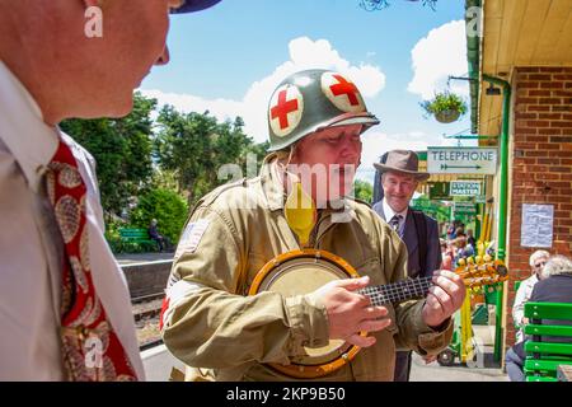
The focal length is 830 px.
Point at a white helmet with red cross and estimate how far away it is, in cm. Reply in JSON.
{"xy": [314, 106], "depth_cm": 204.7}
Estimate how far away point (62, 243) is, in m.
1.210
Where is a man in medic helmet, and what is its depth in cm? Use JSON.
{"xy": [268, 233], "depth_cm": 198.4}
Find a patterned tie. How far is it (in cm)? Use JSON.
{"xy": [79, 288], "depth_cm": 120.7}
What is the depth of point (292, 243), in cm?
199.7
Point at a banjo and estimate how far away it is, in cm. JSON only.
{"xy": [329, 270], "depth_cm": 198.8}
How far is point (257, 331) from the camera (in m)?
1.788
